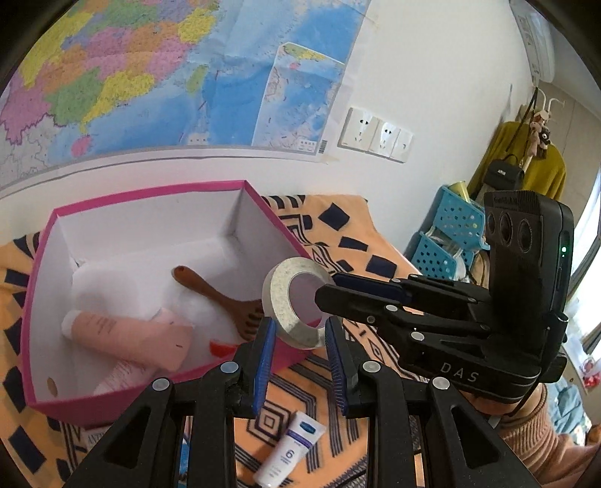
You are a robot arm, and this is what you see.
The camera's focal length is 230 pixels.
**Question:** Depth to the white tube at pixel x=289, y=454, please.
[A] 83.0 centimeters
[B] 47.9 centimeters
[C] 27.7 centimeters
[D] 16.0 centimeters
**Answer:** D

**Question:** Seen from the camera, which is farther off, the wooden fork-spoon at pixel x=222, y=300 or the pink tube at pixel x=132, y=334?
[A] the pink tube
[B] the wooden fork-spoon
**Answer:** B

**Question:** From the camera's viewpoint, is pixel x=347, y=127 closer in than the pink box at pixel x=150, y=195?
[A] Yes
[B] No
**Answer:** B

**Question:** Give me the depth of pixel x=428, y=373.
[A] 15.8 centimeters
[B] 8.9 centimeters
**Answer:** B

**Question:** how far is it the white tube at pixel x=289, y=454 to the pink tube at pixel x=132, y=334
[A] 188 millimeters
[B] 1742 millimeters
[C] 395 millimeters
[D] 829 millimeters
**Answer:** A

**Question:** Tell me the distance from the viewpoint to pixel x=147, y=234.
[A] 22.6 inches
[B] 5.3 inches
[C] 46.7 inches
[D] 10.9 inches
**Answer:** D

